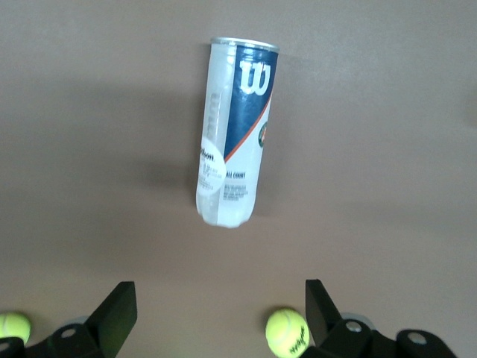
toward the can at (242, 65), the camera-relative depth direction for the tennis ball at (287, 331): closer
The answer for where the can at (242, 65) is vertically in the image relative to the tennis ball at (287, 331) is up.
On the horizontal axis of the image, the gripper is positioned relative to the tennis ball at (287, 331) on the left.
